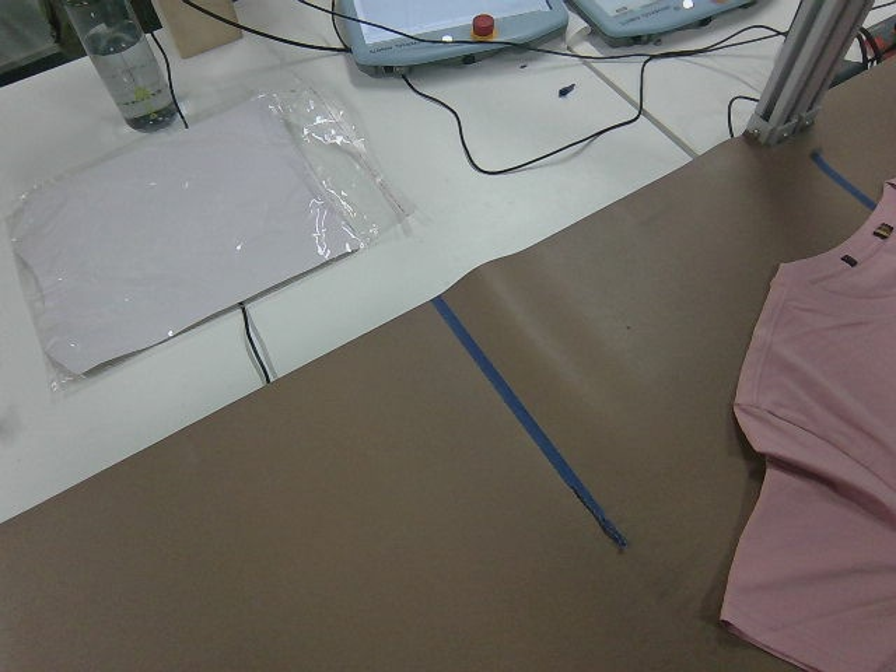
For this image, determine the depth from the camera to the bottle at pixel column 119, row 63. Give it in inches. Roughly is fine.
30 inches

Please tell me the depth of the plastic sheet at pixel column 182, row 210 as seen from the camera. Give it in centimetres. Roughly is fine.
76 centimetres

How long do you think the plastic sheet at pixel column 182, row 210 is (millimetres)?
422 millimetres

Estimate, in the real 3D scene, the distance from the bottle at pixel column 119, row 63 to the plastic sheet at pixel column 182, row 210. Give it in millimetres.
193 millimetres

